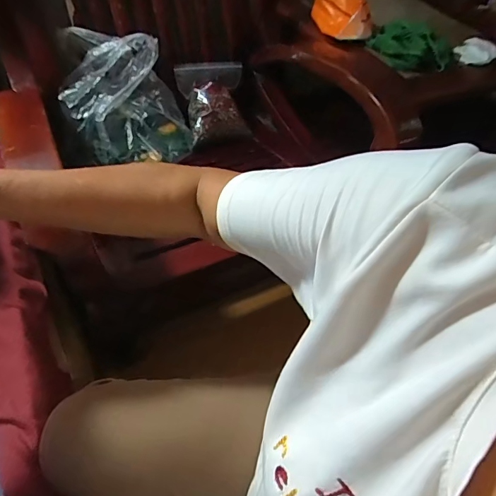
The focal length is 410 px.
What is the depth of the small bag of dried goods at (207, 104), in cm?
100.1
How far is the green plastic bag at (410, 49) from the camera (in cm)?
82.8
